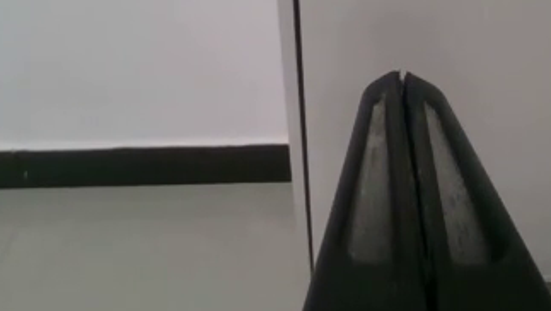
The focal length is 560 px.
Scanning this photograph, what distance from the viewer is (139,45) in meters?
0.653

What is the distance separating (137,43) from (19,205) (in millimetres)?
308

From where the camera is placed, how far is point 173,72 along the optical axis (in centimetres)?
67.8

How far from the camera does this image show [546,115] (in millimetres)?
350

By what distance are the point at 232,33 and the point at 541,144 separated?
1.220 feet

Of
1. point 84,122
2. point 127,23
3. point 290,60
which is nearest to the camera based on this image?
point 290,60

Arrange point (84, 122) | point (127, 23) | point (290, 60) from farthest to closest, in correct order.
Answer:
point (84, 122) > point (127, 23) > point (290, 60)

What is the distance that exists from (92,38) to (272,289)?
0.353 meters

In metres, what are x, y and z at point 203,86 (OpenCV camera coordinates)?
(-0.084, -0.084, 0.688)

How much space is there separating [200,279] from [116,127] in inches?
8.62

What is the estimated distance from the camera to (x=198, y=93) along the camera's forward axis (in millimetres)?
697

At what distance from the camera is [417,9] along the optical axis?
293 millimetres

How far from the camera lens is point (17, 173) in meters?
0.803

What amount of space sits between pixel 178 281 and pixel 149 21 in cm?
30.7

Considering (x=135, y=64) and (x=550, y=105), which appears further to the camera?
(x=135, y=64)

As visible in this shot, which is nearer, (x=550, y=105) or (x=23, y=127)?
(x=550, y=105)

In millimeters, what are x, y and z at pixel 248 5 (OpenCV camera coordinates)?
(-28, -161, 604)

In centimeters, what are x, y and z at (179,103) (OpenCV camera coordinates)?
(-11.5, -6.5, 71.1)

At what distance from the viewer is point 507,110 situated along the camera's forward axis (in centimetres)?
34.6

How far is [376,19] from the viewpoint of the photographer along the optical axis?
29.8 centimetres

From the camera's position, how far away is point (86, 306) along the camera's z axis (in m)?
0.699

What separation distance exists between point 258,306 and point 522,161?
0.390 meters
